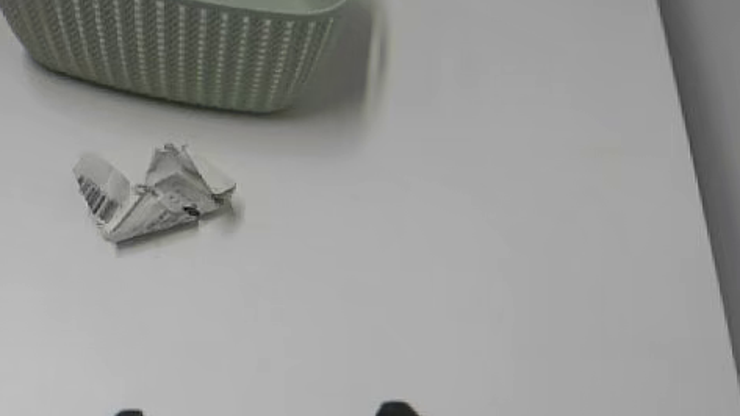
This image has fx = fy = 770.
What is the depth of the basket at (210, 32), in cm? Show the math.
Physical span ≈ 17.8 cm
Edge pixels: (16, 35), (334, 35)
Span in pixels = 334 − 16 = 318 px
Depth = focal length × physical span ÷ span in pixels = 770 × 17.8 ÷ 318 = 43.1 cm
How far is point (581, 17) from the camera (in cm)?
54.2
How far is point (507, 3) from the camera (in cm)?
54.0
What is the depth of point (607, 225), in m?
0.456
